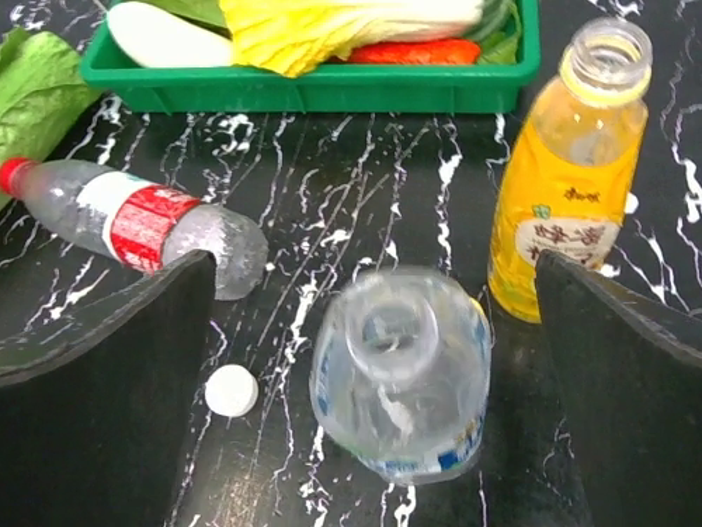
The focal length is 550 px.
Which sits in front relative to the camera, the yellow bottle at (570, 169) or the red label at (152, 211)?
The yellow bottle

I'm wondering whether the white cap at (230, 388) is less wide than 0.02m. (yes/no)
No

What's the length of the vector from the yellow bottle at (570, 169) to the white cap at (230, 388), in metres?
0.253m

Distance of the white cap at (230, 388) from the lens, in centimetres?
34.9cm

